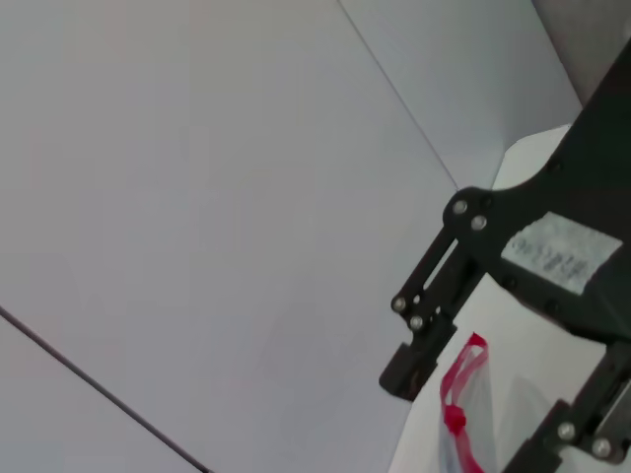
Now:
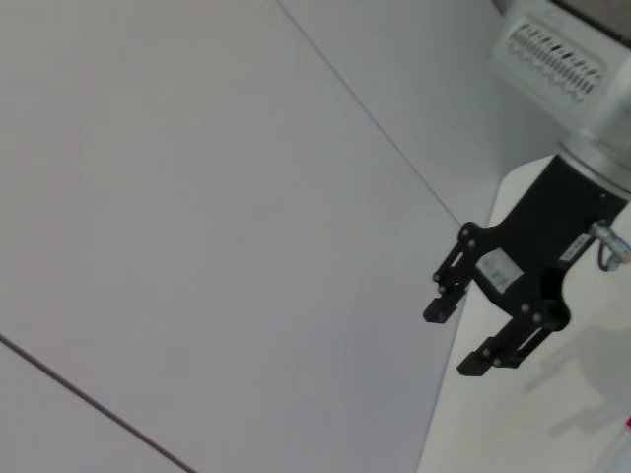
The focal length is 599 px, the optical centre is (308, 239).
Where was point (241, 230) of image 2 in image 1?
[229, 169]
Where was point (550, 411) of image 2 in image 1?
[549, 389]
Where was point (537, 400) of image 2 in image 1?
[535, 377]
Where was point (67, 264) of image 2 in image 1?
[26, 185]
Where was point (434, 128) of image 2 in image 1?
[443, 85]
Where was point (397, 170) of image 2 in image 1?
[402, 125]
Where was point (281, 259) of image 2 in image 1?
[271, 206]
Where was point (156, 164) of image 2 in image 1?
[137, 83]
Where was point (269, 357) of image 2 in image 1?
[251, 311]
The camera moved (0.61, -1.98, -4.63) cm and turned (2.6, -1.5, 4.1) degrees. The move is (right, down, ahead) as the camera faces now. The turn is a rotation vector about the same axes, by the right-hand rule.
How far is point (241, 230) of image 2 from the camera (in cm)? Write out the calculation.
In image 1: (229, 169)
Lens distortion: small
Without the rotation = (229, 169) rotated by (-2.6, 1.5, -4.1) degrees = (241, 202)
Parallax in y = 202 - 230 = -28 px
Pixels from centre = 202 - 239 = -37 px
Depth = (focal length × move down - pixels from centre × move ahead) / parallax = (599 × (-1.98) - (-37) × (-4.63)) / (-28) = (-1186.02 - 171.31) / (-28) = -1357.33 / (-28) = 48.5 cm
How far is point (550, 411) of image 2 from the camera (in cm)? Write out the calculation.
In image 1: (549, 389)
Lens distortion: small
Without the rotation = (549, 389) rotated by (-2.6, 1.5, -4.1) degrees = (582, 401)
Parallax in x = 582 - 550 = 32 px
Pixels from centre = 582 - 308 = 274 px
Depth = (focal length × move right - pixels from centre × move ahead) / parallax = (599 × 0.61 - 274 × (-4.63)) / 32 = (365.39 - (-1268.62)) / 32 = 1634.01 / 32 = 51.1 cm
